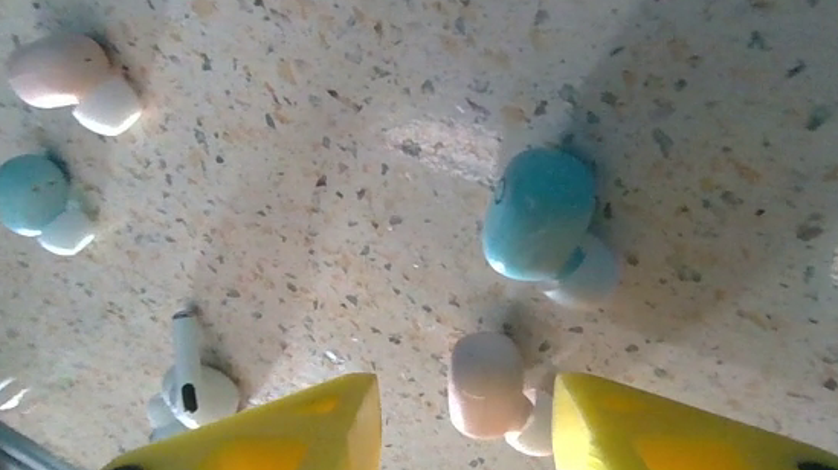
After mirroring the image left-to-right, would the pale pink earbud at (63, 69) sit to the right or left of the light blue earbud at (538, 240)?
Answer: Right.
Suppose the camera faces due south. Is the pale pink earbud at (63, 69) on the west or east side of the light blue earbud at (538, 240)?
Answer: East.
